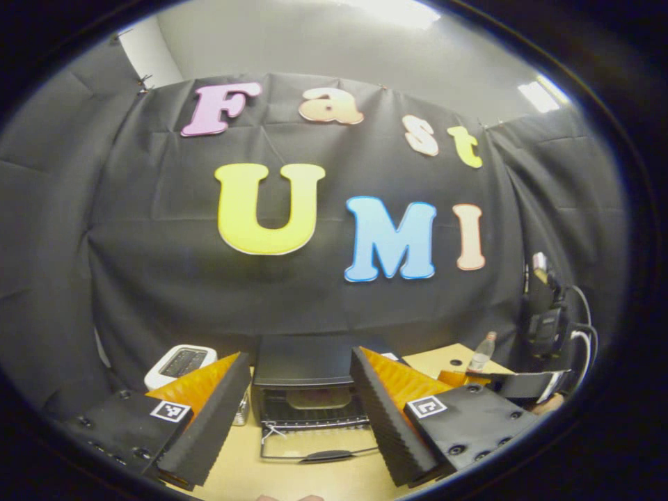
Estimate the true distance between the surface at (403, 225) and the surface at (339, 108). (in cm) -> 58.0 centimeters
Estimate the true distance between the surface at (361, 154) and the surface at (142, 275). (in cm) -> 90.2 centimeters
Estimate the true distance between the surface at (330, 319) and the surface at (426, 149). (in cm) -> 87.4 centimeters
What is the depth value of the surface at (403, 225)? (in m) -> 0.777 meters
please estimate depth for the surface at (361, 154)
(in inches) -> 29.4 inches
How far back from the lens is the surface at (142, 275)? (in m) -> 0.519 meters
